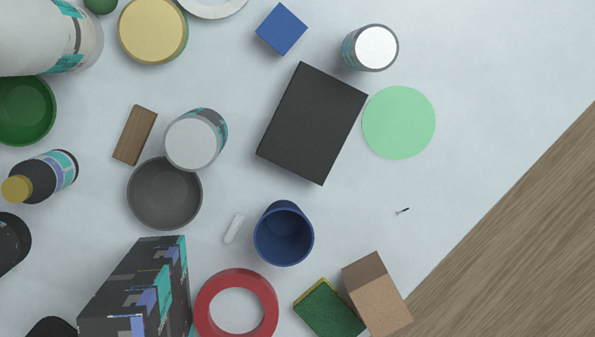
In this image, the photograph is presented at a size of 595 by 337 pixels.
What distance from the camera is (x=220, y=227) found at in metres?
0.889

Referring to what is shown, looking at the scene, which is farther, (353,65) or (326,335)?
(326,335)

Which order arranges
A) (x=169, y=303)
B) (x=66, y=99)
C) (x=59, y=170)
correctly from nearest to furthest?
(x=169, y=303) → (x=59, y=170) → (x=66, y=99)

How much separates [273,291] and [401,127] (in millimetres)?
278

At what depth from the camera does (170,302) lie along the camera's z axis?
752 mm

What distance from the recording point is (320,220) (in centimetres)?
89.2

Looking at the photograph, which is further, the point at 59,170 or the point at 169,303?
the point at 59,170

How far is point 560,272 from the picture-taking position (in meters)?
1.769

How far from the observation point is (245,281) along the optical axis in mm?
877

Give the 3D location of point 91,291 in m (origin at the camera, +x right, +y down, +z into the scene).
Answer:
(-0.279, 0.166, 0.898)

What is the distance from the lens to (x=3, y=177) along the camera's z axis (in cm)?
87.0

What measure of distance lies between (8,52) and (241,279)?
0.420 m

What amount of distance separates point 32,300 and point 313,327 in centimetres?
38.3

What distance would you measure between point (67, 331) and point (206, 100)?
1.199 feet

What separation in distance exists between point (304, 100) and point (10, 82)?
1.232ft

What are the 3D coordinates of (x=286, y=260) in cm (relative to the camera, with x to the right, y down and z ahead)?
(-1.3, 11.2, 81.0)

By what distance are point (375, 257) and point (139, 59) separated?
39.5 cm

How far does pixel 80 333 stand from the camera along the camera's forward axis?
610mm

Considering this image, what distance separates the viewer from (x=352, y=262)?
901 millimetres

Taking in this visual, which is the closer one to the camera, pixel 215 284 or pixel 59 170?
pixel 59 170

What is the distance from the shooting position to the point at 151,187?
87.4cm

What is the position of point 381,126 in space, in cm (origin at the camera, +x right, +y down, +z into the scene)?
(11.0, -5.6, 87.0)

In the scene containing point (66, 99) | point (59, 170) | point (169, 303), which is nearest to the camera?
point (169, 303)
